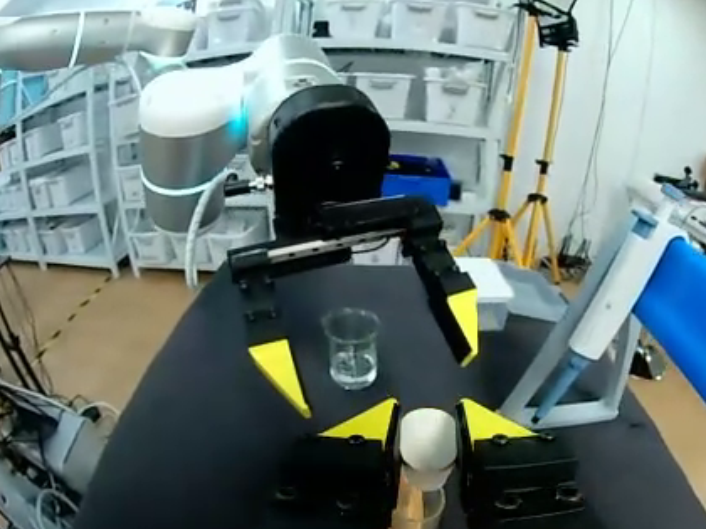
Q: What's the camera's distance to the spot at (300, 365)? No need to be exact.
A: Roughly 0.5 m
Q: Please compare the spot at (577, 125) and the spot at (199, 183) and say which is nearer to the camera.
A: The spot at (199, 183)
Q: Check whether the distance from the camera to the spot at (473, 167) is below 4.1 m.
A: Yes
Q: Which is farther from the spot the photo was taken from, the spot at (367, 308) or the spot at (300, 12)?
A: The spot at (300, 12)
Q: 1 m: is the spot at (133, 286) farther than that from the camera?
A: Yes
Q: Estimate the true distance between the spot at (473, 167) and the spot at (199, 183). No need to be exact.
A: Roughly 2.1 m
Q: Judging from the image, how far is the spot at (577, 125) from the spot at (133, 286)? No need to be exact.
A: Roughly 3.2 m
